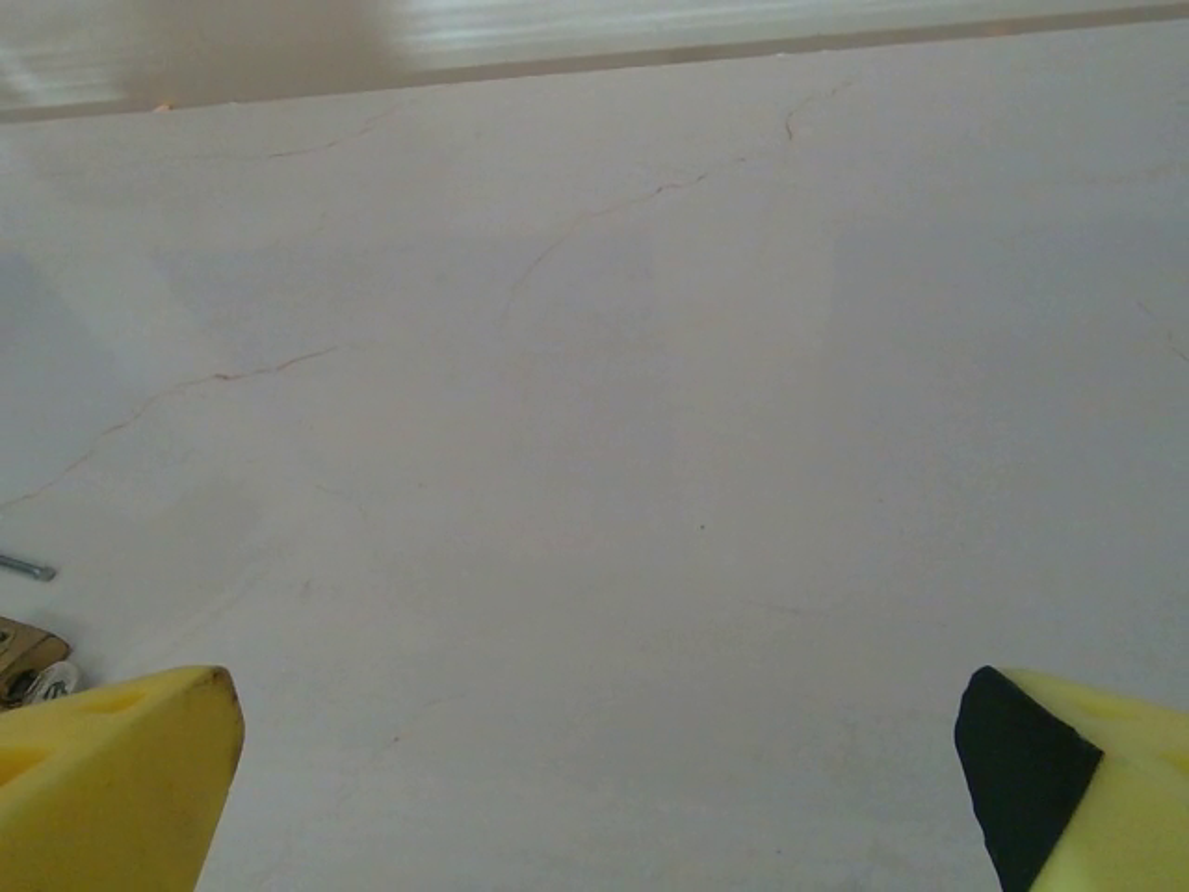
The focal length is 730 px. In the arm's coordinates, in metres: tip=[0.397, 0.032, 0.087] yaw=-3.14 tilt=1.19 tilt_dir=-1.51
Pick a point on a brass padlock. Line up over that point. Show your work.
Brass padlock: at (30, 649)
Going straight down, the gripper lands at: (651, 844)
Offset right in the picture: about -0.162 m
Offset up in the picture: about 0.047 m
Picture right, in the arm's axes = (cos(yaw), sin(yaw)) = (cos(-3.14), sin(-3.14)) = (-1.000, -0.002)
Picture up, in the arm's axes = (-sin(yaw), cos(yaw)) = (0.002, -1.000)
Move = offset right * picture right + offset up * picture up = -0.162 * (-1.000, -0.002) + 0.047 * (0.002, -1.000) = (0.162, -0.047) m
Target = tip + move = (0.397, 0.032) + (0.162, -0.047) = (0.559, -0.015) m
Distance to move = sqrt(0.162^2 + (-0.047)^2) = 0.169 m
Lined up already (within 0.02 m)? 0.169 >= 0.02, so no
